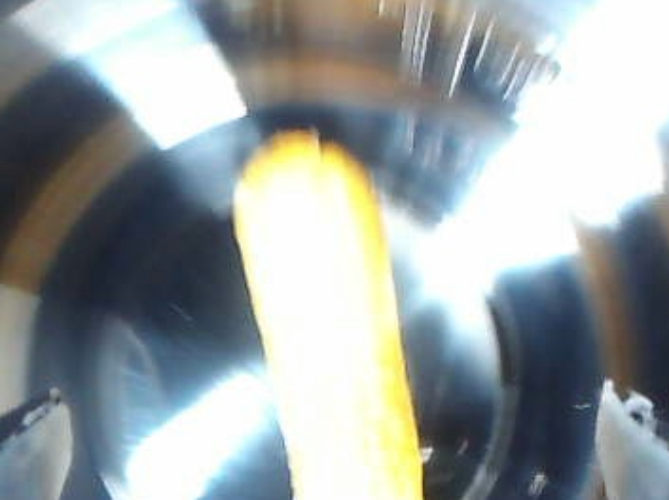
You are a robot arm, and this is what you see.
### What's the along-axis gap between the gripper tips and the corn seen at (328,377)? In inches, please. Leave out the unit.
3.6

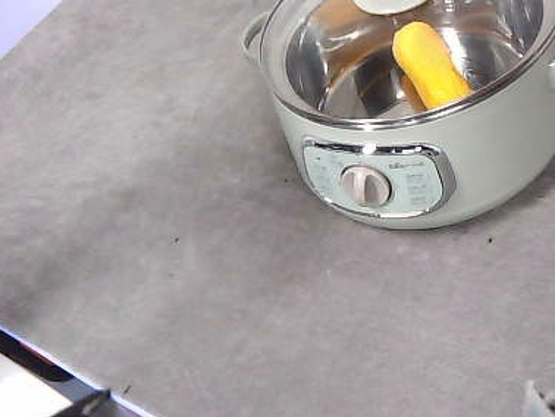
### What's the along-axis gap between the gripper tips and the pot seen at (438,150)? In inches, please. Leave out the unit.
13.7

